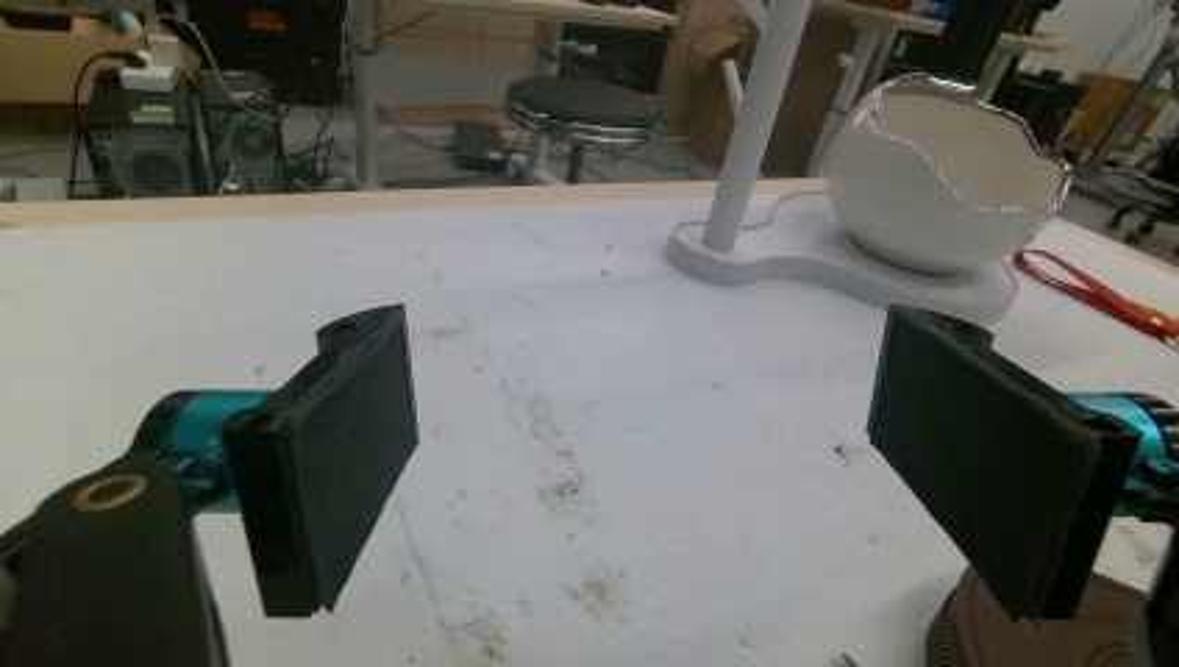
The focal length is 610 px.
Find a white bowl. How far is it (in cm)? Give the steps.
Position in the image: (946, 187)
Edge pixels: (850, 114), (1023, 244)
Size in the image = sqrt((1023 - 850)^2 + (244 - 114)^2) = 216 px
Real size ≈ 12.7 cm
Distance = focal length * real size / size in the image = 610 * 12.7 / 216 = 35.9 cm
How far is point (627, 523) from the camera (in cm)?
20.0
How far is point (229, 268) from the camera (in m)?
0.285
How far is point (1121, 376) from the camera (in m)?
0.349
